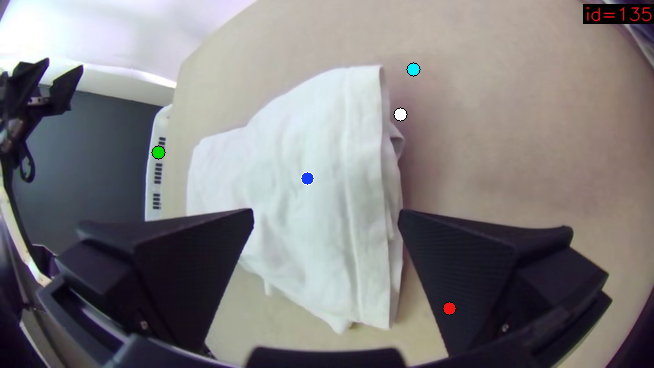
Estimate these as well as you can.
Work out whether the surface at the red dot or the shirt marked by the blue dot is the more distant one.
shirt marked by the blue dot

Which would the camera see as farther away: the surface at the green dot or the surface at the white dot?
surface at the green dot

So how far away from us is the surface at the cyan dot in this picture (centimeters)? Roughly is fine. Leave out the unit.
16

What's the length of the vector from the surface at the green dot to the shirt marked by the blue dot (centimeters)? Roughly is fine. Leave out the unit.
110

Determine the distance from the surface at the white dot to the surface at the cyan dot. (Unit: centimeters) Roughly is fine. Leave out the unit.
4

